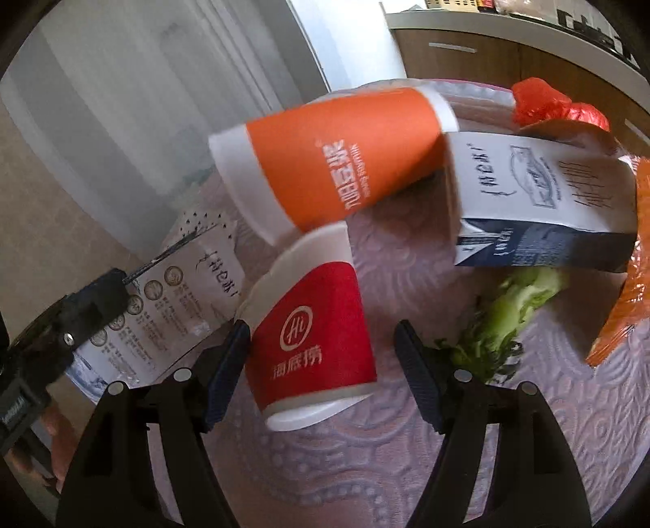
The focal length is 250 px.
Depth-wise, the red paper cup at column 313, row 345 or the spot at column 184, row 146: which comes first?
Answer: red paper cup at column 313, row 345
Is the lilac tablecloth at column 406, row 447 farther from the camera than the spot at column 144, row 104?
Answer: Nope
Of the spot at column 291, row 306 and the spot at column 187, row 71, which is a longer way from the camera?
Answer: spot at column 187, row 71
Report the depth value at the spot at column 355, row 393. Measure in cm. A rough figure will do. Number only.
Answer: 8
